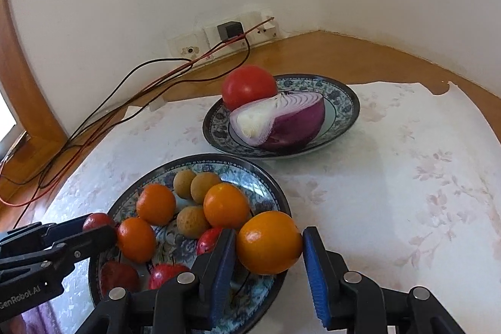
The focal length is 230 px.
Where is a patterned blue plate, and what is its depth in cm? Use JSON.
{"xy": [252, 296], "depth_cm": 12.5}
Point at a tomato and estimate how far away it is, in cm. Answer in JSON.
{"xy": [248, 83], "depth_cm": 24.2}
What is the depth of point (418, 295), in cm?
6.3
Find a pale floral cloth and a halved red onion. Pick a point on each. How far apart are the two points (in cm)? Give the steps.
Pale floral cloth: pixel (419, 198), depth ≈ 15.3 cm
Halved red onion: pixel (288, 119), depth ≈ 16.7 cm
Gap across the image ≈ 11.7 cm
Depth gap = 16.7 - 15.3 = 1.4 cm
Distance = √(gap across the image² + depth gap²) = √(11.7² + 1.4²) = 11.8 cm
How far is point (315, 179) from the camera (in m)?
0.190
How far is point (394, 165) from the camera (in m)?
0.181
